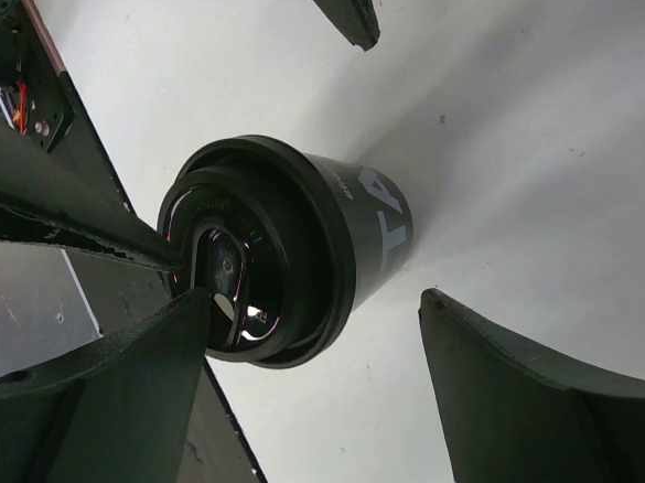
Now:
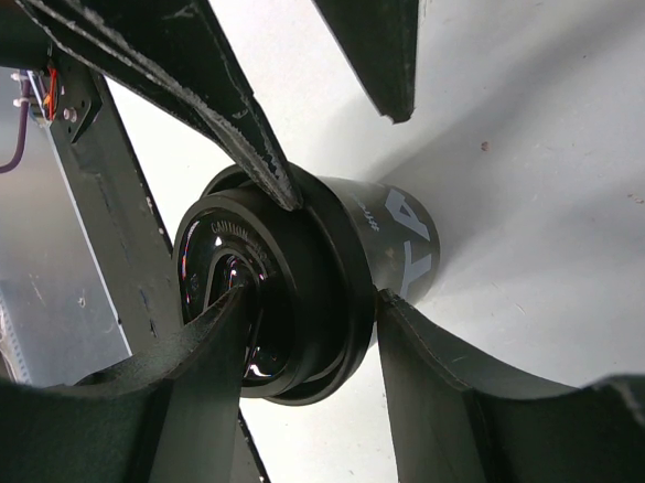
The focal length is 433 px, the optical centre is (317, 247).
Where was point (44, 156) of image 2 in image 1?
hidden
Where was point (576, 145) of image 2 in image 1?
[525, 111]
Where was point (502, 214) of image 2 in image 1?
[465, 181]
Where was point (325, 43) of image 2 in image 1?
[292, 38]
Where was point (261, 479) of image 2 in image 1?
[254, 471]
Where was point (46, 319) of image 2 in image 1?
[22, 340]
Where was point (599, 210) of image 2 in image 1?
[550, 168]
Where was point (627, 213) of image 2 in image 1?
[575, 168]
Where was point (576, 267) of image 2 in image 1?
[535, 222]
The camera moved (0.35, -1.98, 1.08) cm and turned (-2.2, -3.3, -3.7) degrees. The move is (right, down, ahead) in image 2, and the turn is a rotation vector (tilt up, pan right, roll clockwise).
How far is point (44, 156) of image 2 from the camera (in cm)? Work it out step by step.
In image 1: hidden, so can't triangulate
Depth ≈ 48.0 cm
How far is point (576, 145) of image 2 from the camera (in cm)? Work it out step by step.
In image 1: (525, 111)
Lens distortion: small
With the camera's turn undone = (525, 111) rotated by (2.2, 3.3, 3.7) degrees = (569, 103)
Parallax in y = 103 - 145 = -42 px
Pixels from centre = 103 - 247 = -144 px
Depth = (focal length * move down - pixels from centre * move ahead) / parallax = (433 * (-1.98) - (-144) * 1.08) / (-42) = (-857.34 - (-155.52)) / (-42) = -701.82 / (-42) = 16.7 cm
